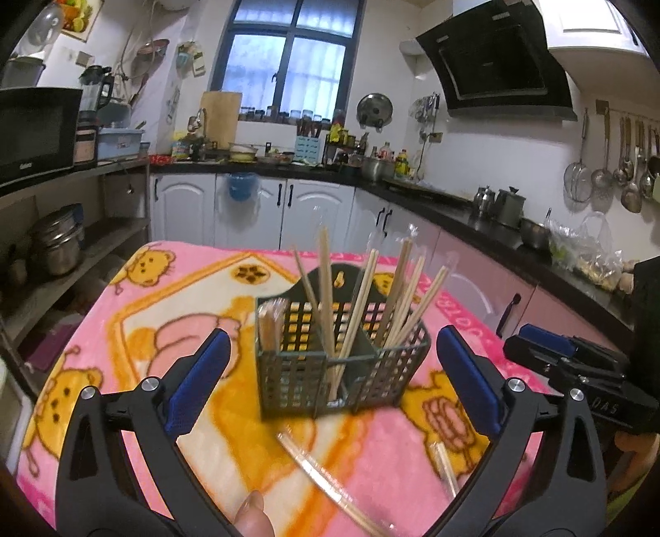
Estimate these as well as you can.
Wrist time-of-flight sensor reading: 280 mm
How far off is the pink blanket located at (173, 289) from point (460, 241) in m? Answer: 0.734
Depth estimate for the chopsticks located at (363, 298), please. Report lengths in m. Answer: 0.272
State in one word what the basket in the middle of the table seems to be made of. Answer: Plastic
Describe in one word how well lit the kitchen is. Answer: Bright
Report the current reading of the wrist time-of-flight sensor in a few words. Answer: 280 mm
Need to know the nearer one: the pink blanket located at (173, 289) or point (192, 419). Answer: point (192, 419)
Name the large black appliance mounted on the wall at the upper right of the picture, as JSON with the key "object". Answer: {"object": "range hood"}
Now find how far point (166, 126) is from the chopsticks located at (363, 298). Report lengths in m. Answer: 1.919
